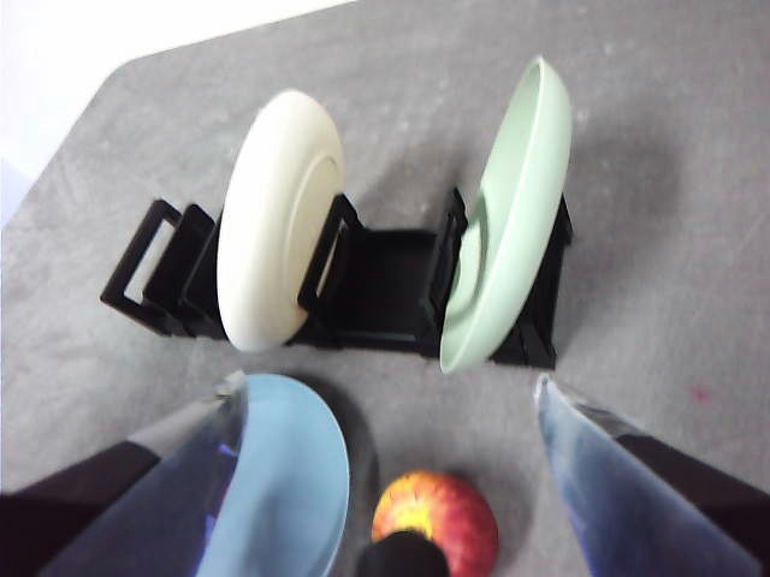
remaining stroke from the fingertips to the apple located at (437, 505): 12.3 centimeters
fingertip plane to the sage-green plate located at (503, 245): 12.5 centimeters
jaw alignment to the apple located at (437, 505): 2.4 centimeters to the right, 15.1 centimeters down
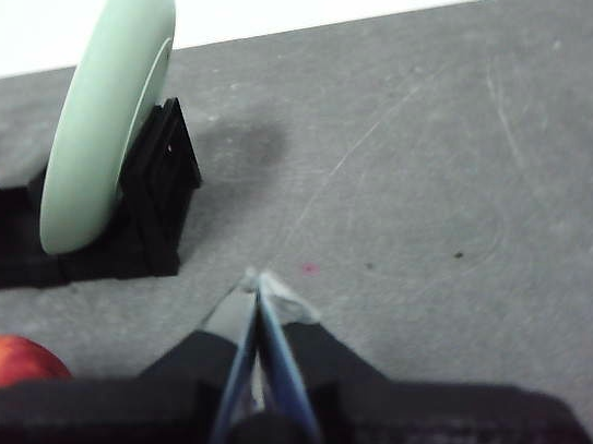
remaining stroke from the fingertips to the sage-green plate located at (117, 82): 13.6 centimeters
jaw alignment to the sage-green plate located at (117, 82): 7.1 centimeters to the left, 3.4 centimeters up
